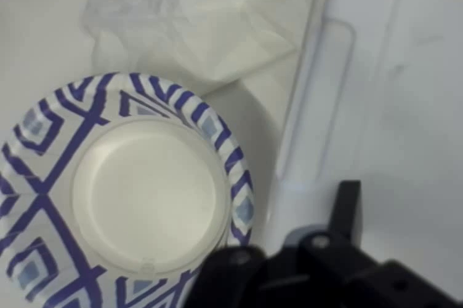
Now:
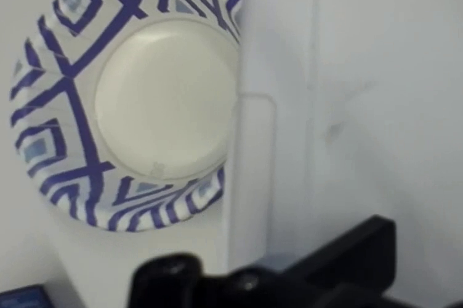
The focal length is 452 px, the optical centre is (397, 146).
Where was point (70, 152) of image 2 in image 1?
[61, 266]
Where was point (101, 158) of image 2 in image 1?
[91, 264]
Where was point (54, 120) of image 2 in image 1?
[38, 240]
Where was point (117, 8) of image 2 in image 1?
[79, 121]
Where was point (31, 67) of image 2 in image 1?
[5, 196]
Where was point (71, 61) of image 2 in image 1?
[42, 179]
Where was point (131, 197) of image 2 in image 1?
[130, 302]
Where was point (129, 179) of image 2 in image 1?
[123, 280]
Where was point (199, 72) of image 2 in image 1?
[171, 167]
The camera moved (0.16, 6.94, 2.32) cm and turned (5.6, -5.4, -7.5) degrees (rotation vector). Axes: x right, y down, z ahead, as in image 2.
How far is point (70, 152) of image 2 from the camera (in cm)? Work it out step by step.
Same point in image 1: (61, 266)
Lens distortion: small
Without the rotation = (61, 266) rotated by (-5.6, 5.4, 7.5) degrees = (101, 264)
Parallax in y = 264 - 152 = 112 px
Pixels from centre = 264 - 146 = 118 px
Depth = (focal length * move down - pixels from centre * move ahead) / parallax = (452 * 6.94 - 118 * 2.32) / 112 = (3136.88 - 273.76) / 112 = 2863.12 / 112 = 25.6 cm
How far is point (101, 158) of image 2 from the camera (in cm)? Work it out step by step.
Same point in image 1: (91, 264)
Lens distortion: small
Without the rotation = (91, 264) rotated by (-5.6, 5.4, 7.5) degrees = (128, 267)
Parallax in y = 267 - 158 = 109 px
Pixels from centre = 267 - 146 = 121 px
Depth = (focal length * move down - pixels from centre * move ahead) / parallax = (452 * 6.94 - 121 * 2.32) / 109 = (3136.88 - 280.72) / 109 = 2856.16 / 109 = 26.2 cm
